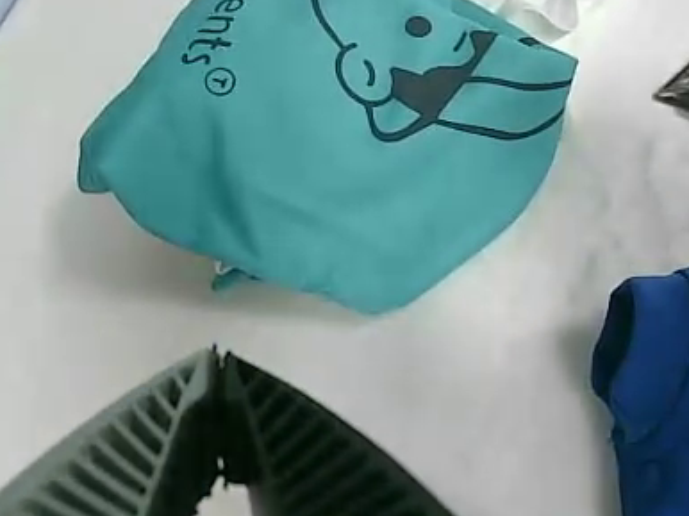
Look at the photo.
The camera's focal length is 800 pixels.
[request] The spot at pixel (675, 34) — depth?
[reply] 33.1 cm
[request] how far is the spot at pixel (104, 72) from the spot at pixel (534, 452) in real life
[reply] 28.9 cm
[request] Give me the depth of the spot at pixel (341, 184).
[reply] 30.7 cm
